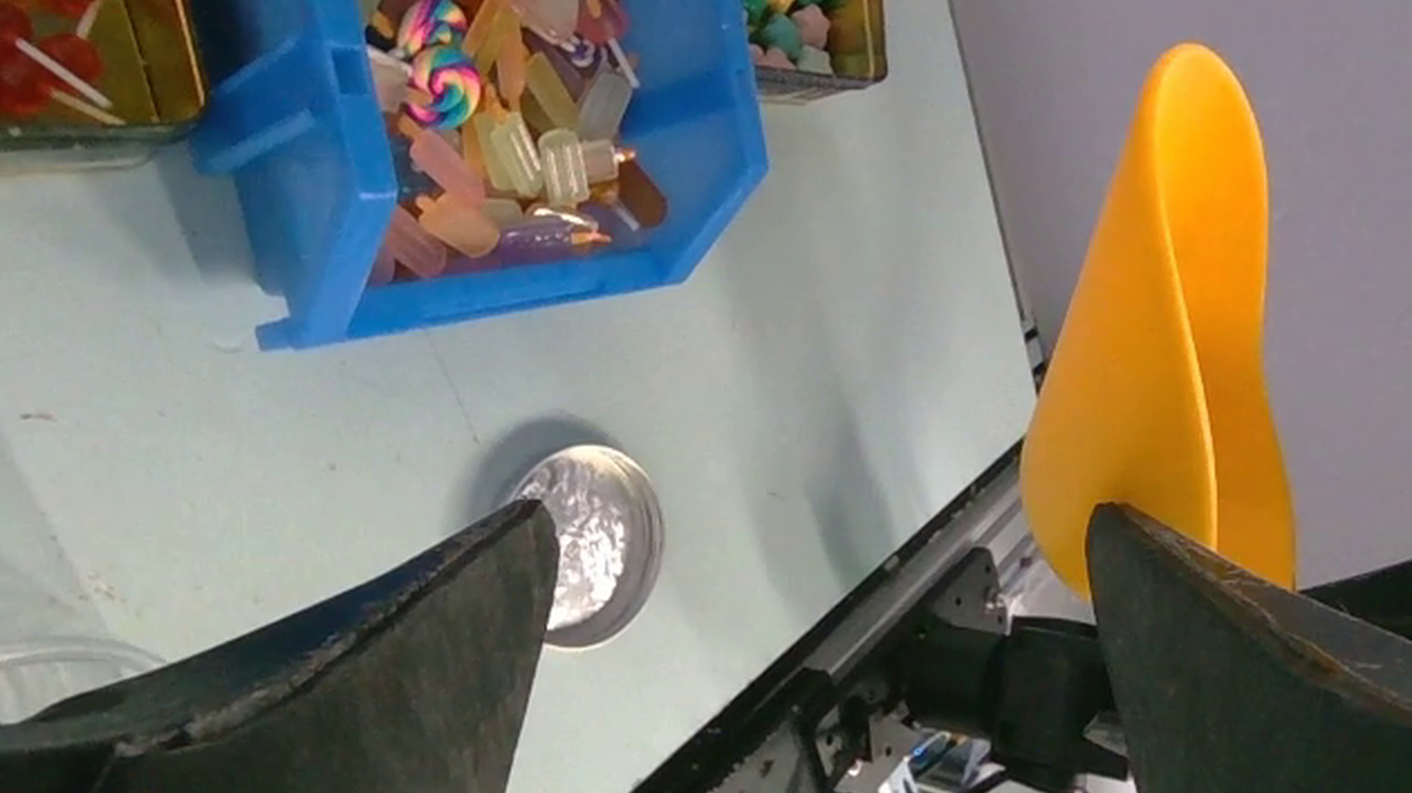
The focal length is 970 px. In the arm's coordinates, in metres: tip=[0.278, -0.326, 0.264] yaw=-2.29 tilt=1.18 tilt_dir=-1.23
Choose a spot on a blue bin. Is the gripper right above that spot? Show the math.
Blue bin: at (288, 133)
Going straight down, the gripper lands at: (227, 493)
Gap right in the picture ≈ -0.017 m, ignoring height (the point only appears right of the landing spot because of the viewpoint)
Gap up in the picture ≈ 0.095 m
Picture right, in the arm's axes = (cos(yaw), sin(yaw)) = (cos(-2.29), sin(-2.29)) = (-0.659, -0.752)
Picture up, in the arm's axes = (-sin(yaw), cos(yaw)) = (0.752, -0.659)
Move = gap right × picture right + gap up × picture up = -0.017 × (-0.659, -0.752) + 0.095 × (0.752, -0.659) = (0.083, -0.050) m
Target = tip + move = (0.278, -0.326) + (0.083, -0.050) = (0.361, -0.376) m
Distance to move = √(0.083² + (-0.050)²) = 0.097 m
Lined up (within 0.02 m)? 0.097 ≥ 0.02, so no
